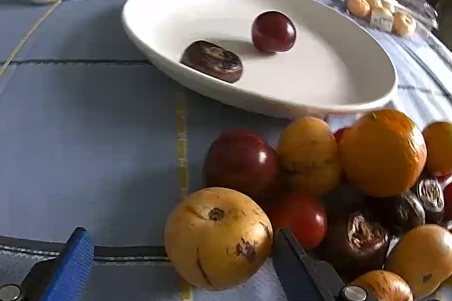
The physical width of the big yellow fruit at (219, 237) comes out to 4.2 cm.
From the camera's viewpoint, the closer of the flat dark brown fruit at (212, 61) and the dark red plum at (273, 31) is the flat dark brown fruit.
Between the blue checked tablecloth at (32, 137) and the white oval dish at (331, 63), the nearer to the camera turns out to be the blue checked tablecloth.
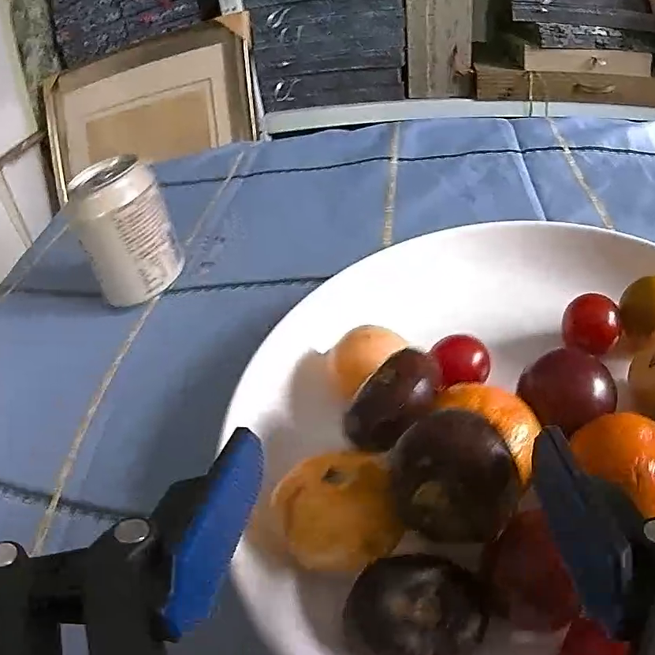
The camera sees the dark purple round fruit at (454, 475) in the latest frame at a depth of 12.6 cm.
